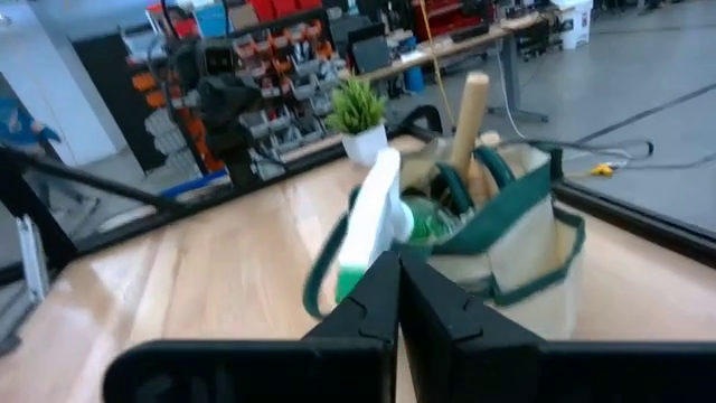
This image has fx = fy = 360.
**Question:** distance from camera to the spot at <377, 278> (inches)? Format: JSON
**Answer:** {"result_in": 3.3}

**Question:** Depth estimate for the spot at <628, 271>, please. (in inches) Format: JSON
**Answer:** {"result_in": 12.3}

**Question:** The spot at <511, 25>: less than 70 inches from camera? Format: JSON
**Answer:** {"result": false}

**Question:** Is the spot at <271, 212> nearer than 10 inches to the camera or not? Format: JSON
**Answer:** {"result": false}

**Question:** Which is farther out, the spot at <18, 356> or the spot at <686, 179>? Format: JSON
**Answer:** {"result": "spot at <686, 179>"}

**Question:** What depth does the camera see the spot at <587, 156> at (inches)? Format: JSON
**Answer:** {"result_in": 86.7}

